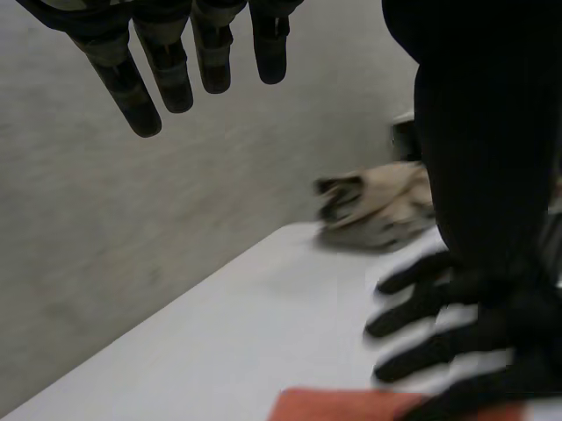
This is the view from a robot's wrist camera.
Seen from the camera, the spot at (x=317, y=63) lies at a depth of 120 cm.
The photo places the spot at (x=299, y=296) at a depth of 59 cm.
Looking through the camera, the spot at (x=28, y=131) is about 58 cm away.
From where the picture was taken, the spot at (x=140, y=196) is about 71 cm away.
